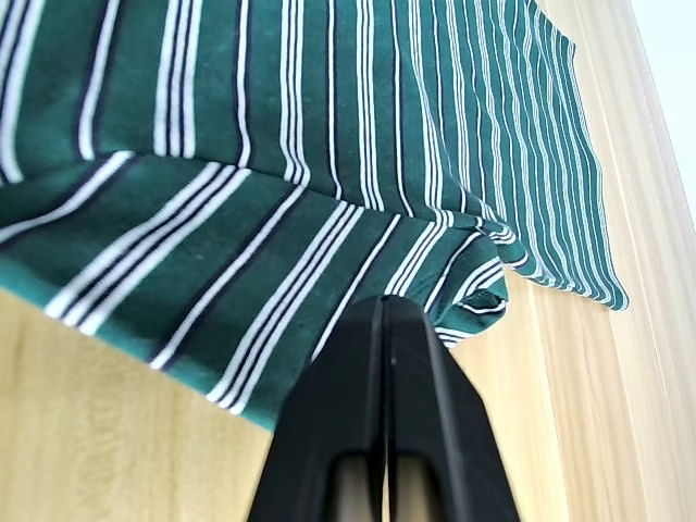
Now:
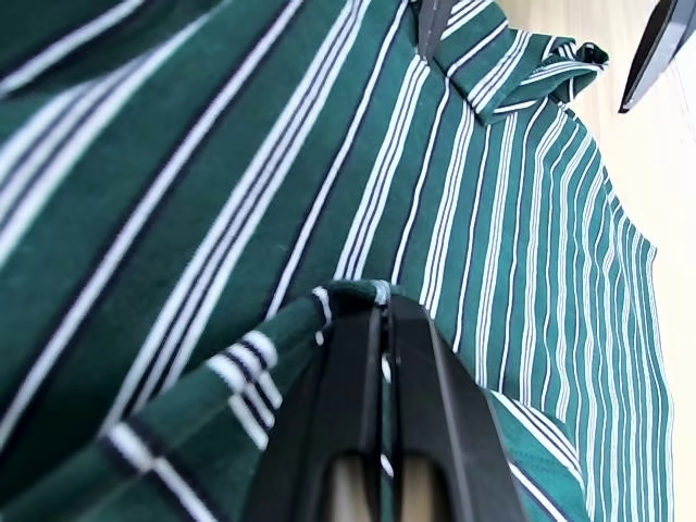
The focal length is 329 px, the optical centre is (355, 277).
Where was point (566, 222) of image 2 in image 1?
[478, 5]
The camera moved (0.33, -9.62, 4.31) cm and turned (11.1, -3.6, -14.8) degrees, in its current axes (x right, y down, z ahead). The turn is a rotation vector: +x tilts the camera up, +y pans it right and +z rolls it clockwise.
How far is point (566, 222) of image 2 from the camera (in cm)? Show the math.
Same point in image 1: (478, 5)
Lens distortion: small
Without the rotation = (478, 5) rotated by (-11.1, 3.6, 14.8) degrees = (539, 129)
Disparity in y = 129 − 222 = -93 px
Pixels from centre = 129 − 277 = -148 px
Depth = (focal length × move down − pixels from centre × move ahead) ÷ disparity = (329 × (-9.62) − (-148) × 4.31) ÷ (-93) = (-3164.98 − (-637.88)) ÷ (-93) = -2527.1 ÷ (-93) = 27.2 cm
